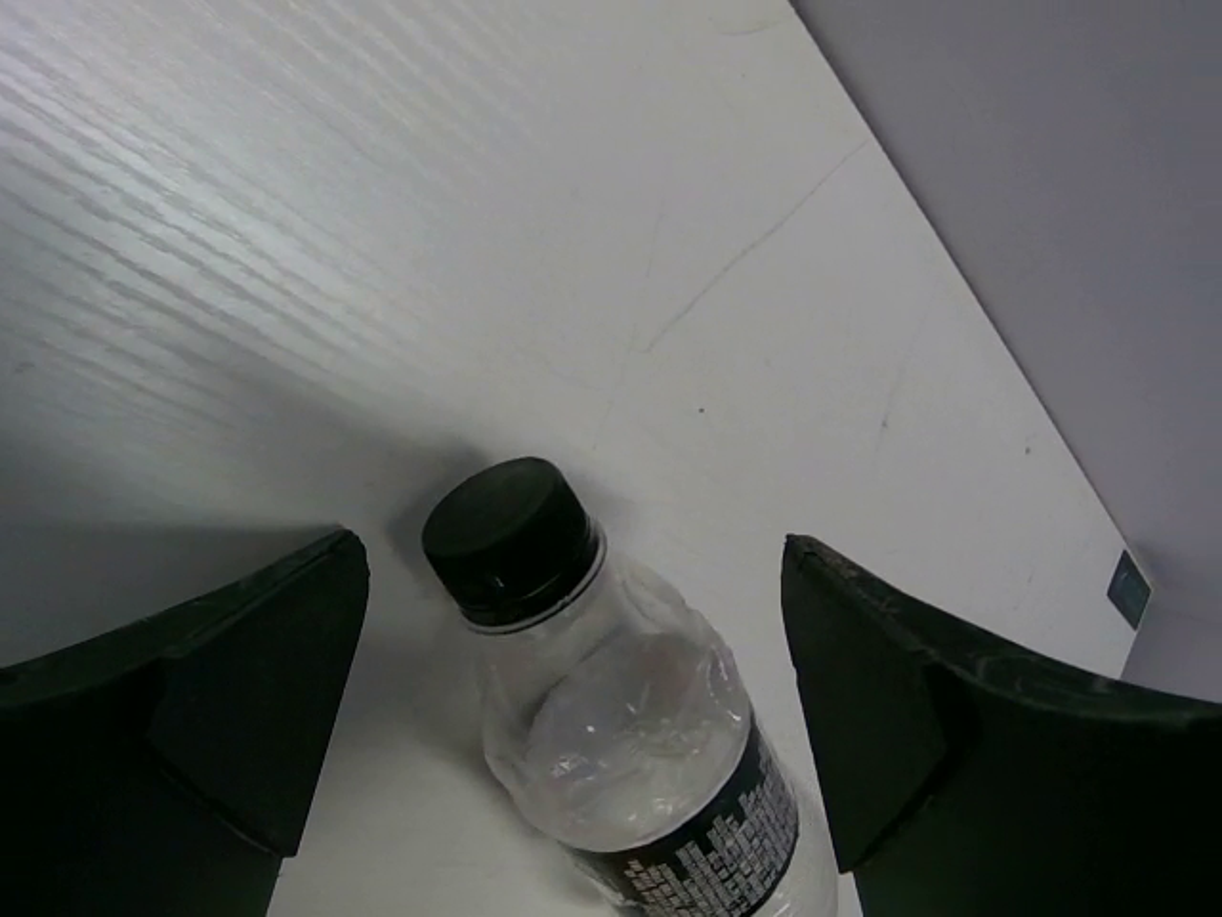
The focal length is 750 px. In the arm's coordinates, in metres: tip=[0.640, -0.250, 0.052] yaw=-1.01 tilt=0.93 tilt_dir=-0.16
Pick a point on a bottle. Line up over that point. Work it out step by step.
Bottle: at (625, 744)
Where the gripper would land: (569, 550)
Gap right in the image ≈ -0.004 m
Gap up in the image ≈ -0.031 m
Image right, in the arm's axes = (cos(yaw), sin(yaw)) = (cos(-1.01), sin(-1.01)) = (0.532, -0.847)
Image up, in the arm's axes = (-sin(yaw), cos(yaw)) = (0.847, 0.532)
Move = gap right × image right + gap up × image up = -0.004 × (0.532, -0.847) + (-0.031) × (0.847, 0.532) = (-0.028, -0.013) m
Target = tip + move = (0.640, -0.250) + (-0.028, -0.013) = (0.612, -0.263) m
Length of the move = √((-0.028)² + (-0.013)²) = 0.031 m
Lined up to begin with (within 0.02 m)? 0.031 ≥ 0.02, so no
